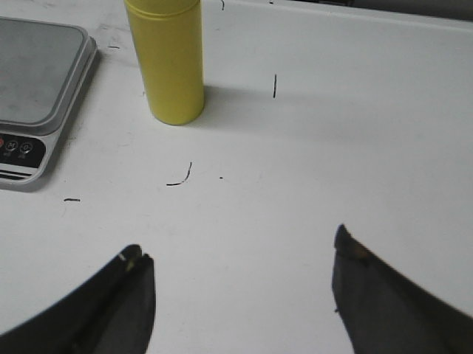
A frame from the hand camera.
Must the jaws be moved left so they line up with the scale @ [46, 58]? yes
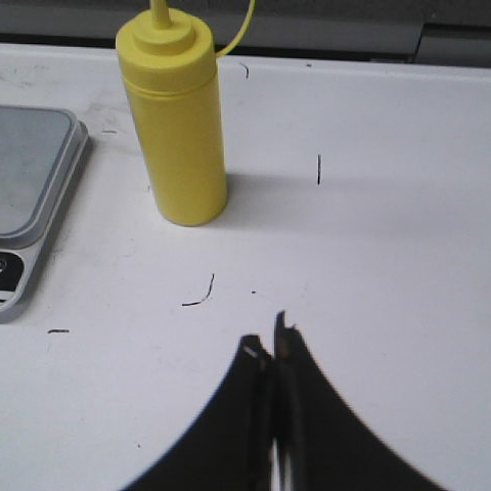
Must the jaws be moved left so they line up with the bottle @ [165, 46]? yes
